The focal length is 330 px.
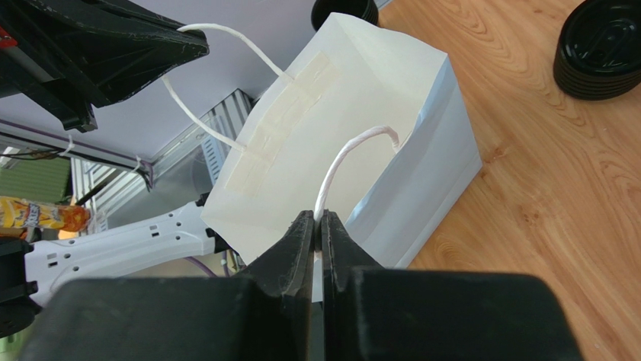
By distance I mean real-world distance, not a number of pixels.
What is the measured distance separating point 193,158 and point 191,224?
0.32 metres

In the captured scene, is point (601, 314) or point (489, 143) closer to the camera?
point (601, 314)

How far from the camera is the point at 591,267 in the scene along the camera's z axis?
36.9 centimetres

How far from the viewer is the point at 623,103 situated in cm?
38.7

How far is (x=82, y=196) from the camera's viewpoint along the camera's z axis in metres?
0.88

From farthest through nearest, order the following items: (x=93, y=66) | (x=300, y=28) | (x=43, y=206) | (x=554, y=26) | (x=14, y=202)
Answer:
(x=43, y=206) > (x=14, y=202) > (x=300, y=28) > (x=554, y=26) > (x=93, y=66)

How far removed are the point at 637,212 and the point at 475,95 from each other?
22.8cm

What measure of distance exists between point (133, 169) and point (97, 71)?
61.0cm

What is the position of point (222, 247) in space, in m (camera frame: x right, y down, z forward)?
(-0.134, 0.091, 0.448)

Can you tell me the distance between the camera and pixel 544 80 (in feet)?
1.41

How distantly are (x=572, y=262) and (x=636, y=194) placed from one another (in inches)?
3.95

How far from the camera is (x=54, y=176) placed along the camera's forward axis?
1633 millimetres

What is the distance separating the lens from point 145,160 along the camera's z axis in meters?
0.76

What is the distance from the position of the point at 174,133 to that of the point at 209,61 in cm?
20.9

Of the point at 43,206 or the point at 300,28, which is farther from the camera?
the point at 43,206

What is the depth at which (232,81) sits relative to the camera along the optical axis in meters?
0.67

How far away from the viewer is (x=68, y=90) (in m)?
0.20

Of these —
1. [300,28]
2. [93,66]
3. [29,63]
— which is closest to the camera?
[29,63]

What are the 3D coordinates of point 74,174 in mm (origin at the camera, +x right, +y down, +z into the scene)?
(-702, -16, 920)

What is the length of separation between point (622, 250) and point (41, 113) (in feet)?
2.83

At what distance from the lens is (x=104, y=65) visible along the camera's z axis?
0.660 ft

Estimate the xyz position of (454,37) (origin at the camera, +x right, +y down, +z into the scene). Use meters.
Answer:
(0.205, -0.218, 0.499)
